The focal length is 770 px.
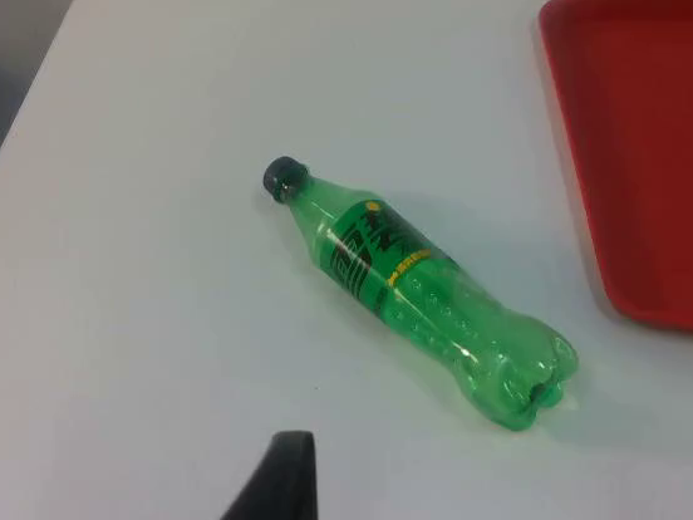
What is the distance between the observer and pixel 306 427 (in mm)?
440

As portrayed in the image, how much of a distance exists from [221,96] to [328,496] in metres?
0.359

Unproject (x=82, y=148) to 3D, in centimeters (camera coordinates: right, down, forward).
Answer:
(-20.6, -8.7, 60.3)

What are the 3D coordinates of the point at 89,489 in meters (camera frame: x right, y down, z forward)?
(-0.141, 0.126, 0.421)

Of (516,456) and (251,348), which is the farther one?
(251,348)

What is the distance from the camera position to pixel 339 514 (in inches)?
16.01

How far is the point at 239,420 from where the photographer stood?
445 millimetres

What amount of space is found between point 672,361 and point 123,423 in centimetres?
32.3

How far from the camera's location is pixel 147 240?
0.538 metres

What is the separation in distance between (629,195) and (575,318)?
0.381 feet

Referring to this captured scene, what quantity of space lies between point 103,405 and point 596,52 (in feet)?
1.573

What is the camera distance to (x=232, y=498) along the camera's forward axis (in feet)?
1.362

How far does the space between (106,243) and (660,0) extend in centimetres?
50.1

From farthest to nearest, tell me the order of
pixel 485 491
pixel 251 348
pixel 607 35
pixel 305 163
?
1. pixel 607 35
2. pixel 305 163
3. pixel 251 348
4. pixel 485 491

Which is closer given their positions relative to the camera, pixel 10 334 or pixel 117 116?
pixel 10 334

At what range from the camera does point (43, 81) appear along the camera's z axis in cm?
66.3

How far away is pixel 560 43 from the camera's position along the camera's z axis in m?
0.649

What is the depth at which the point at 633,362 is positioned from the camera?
1.508 ft

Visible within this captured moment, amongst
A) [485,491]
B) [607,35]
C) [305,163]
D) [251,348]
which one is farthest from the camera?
[607,35]

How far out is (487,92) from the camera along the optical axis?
62.7cm

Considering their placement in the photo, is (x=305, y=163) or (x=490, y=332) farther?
(x=305, y=163)

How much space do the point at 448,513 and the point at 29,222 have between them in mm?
356

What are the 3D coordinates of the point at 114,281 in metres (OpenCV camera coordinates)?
(-0.155, 0.015, 0.515)
